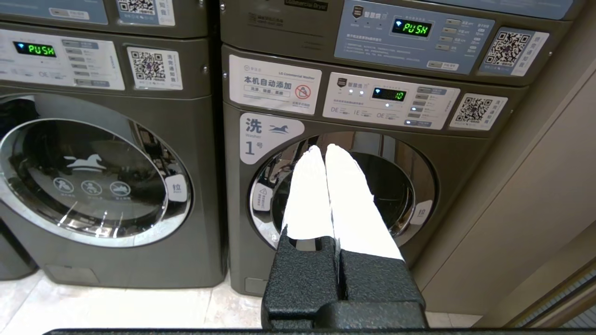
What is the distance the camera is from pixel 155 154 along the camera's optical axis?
0.775m

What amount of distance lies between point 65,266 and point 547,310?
135.6 centimetres

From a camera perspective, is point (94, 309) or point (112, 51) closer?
point (112, 51)

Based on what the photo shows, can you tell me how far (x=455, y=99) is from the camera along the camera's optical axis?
65.0 cm

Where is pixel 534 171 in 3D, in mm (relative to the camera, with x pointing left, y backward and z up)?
(-617, -787, -11)

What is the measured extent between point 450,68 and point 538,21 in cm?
16.6

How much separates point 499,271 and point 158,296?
4.224 feet

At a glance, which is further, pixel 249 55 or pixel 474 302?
pixel 474 302

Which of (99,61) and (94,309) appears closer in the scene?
(99,61)

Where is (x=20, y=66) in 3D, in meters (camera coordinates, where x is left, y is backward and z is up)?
(0.559, -0.605, 0.203)

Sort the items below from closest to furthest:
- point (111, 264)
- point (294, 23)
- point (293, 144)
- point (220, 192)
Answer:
point (294, 23) → point (293, 144) → point (220, 192) → point (111, 264)

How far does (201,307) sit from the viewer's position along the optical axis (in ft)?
3.836

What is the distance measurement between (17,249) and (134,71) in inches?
37.27

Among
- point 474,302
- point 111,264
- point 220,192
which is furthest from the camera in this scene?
point 474,302

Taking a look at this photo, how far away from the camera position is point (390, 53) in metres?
0.581

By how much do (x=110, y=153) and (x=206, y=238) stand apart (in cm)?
40.4

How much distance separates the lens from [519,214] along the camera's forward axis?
0.891 metres

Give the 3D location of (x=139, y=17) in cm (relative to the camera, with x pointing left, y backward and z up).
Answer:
(29.9, -56.3, 28.1)

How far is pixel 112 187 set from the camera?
84.4cm

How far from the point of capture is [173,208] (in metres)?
0.899

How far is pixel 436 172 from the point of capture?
0.803m

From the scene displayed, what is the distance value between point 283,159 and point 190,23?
14.10 inches

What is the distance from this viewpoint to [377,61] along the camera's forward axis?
0.591 metres
